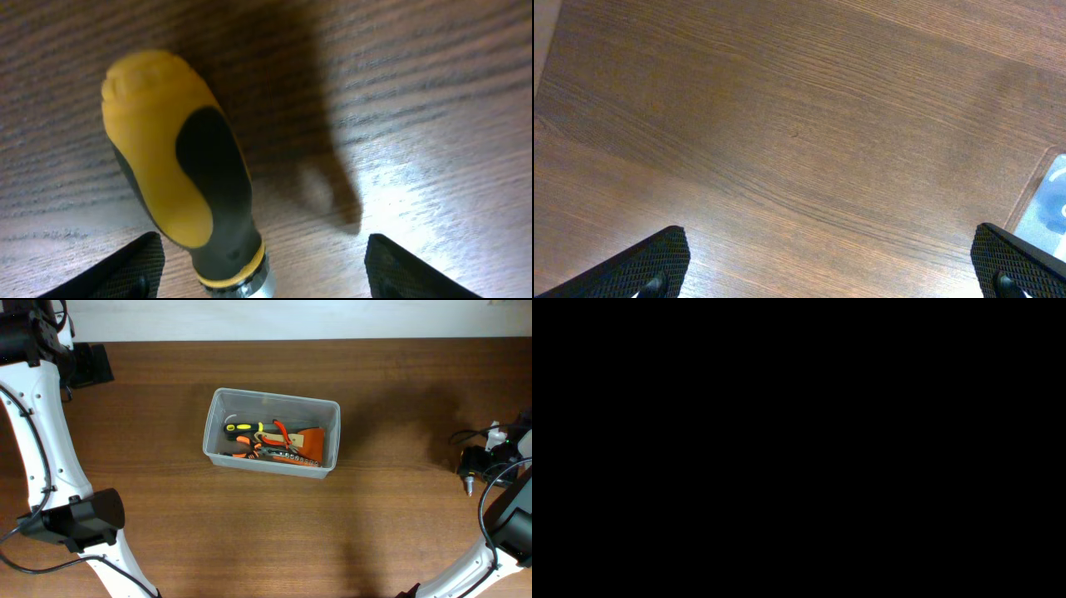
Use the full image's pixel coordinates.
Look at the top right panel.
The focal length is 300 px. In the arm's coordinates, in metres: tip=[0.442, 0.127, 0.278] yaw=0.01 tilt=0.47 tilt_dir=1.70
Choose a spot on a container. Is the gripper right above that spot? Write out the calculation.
Container: at (1055, 202)
Spot straight below the gripper: (846, 164)
Error right in the picture ~ 0.257 m
Error up in the picture ~ -0.044 m
Picture right, in the arm's axes = (cos(yaw), sin(yaw)) = (cos(0.01), sin(0.01)) = (1.000, 0.010)
Picture up, in the arm's axes = (-sin(yaw), cos(yaw)) = (-0.010, 1.000)
Move = error right * picture right + error up * picture up = 0.257 * (1.000, 0.010) + (-0.044) * (-0.010, 1.000) = (0.257, -0.041) m
Goal = tip + move = (0.442, 0.127) + (0.257, -0.041) = (0.699, 0.086) m
Distance to move = sqrt(0.257**2 + (-0.041)**2) = 0.260 m
Lined up (within 0.02 m)? 0.260 >= 0.02, so no
